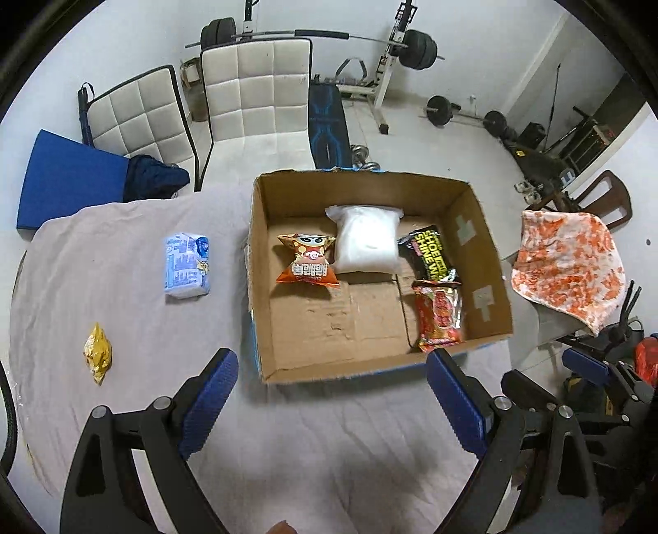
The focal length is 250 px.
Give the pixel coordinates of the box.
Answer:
(485,247)

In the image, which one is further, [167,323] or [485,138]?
[485,138]

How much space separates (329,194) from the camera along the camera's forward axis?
351 millimetres

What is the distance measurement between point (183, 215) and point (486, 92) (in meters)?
2.72

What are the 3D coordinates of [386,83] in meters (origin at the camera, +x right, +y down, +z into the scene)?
(0.411, -1.431, 1.411)

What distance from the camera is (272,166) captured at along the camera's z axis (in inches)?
31.88

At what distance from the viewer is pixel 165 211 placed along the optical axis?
0.37 meters

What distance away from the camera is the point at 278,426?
0.29 metres

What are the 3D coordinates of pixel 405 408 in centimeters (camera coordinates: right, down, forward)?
(11.0, 19.1, 32.3)

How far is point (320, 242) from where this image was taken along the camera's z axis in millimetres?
333

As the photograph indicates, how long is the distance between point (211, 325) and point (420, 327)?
30.7 centimetres

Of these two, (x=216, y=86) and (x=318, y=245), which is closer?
(x=318, y=245)

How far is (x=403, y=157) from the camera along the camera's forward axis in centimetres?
150.2

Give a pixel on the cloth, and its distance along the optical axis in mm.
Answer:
(329,431), 300 mm

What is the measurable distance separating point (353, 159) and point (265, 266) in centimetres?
122.6

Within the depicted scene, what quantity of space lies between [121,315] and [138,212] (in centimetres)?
19.7

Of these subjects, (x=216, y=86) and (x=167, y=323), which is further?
(x=216, y=86)

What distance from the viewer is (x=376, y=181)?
331 mm

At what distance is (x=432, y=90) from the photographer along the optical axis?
1682mm
